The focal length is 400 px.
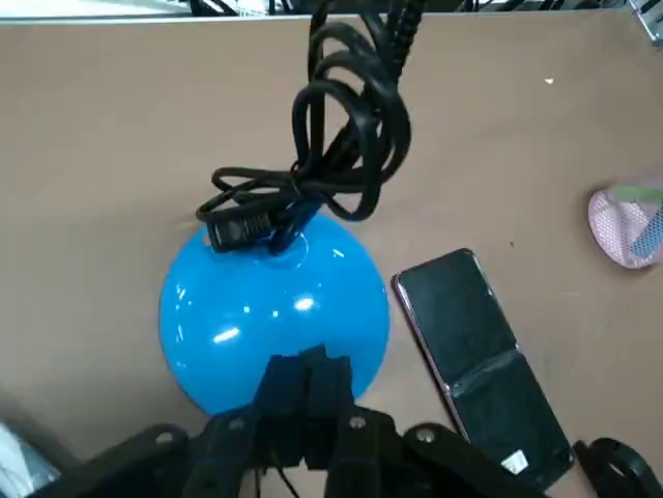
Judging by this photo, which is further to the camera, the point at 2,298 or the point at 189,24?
the point at 189,24

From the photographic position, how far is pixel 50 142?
0.23 metres

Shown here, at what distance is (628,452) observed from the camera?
264mm

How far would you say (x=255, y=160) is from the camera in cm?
27.5

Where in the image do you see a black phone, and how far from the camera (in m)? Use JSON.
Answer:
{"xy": [482, 349], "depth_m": 0.281}

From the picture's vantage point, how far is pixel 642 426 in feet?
1.04

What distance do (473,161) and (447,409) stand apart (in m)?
0.20

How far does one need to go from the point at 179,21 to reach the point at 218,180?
0.16m

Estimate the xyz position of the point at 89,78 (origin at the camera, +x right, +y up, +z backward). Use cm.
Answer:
(-15.6, 11.1, -25.3)

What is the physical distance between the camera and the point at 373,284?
0.864ft

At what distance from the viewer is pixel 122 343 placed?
0.21 meters

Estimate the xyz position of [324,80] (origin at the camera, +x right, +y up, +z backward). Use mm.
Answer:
(-3, 45, -104)

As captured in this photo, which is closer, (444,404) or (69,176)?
(69,176)

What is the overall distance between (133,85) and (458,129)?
0.847 ft

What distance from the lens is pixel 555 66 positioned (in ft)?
1.43

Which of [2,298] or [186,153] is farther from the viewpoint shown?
[186,153]

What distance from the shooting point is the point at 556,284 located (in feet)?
1.09

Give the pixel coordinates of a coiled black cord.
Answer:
[343,136]

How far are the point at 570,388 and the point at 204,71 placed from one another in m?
0.36
